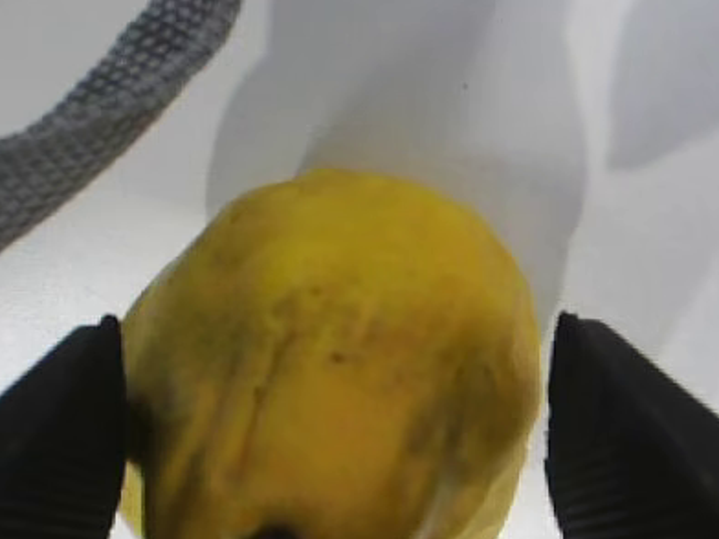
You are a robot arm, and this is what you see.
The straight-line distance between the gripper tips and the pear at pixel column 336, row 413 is 16 millimetres.
